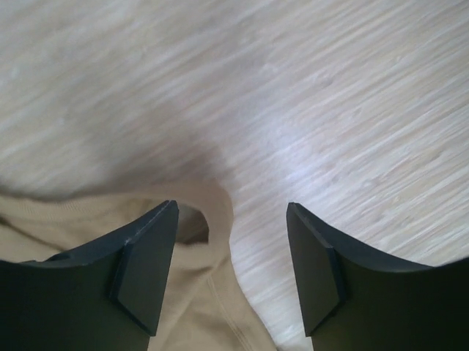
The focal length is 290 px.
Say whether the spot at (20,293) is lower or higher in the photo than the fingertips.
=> lower
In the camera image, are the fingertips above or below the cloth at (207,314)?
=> above
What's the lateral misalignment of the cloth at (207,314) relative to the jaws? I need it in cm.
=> left by 2.1
